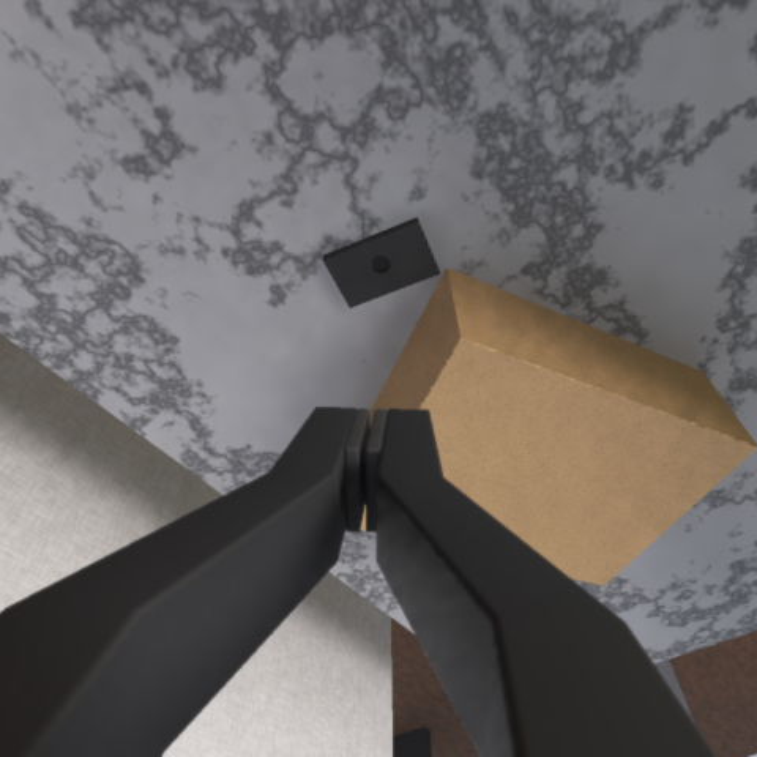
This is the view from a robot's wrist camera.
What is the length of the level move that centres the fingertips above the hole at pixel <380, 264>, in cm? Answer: 10.3 cm
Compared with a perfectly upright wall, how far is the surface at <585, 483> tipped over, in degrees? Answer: 90 deg
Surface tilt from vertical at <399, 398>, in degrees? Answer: 0 deg
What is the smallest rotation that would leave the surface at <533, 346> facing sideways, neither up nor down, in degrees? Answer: 0 deg
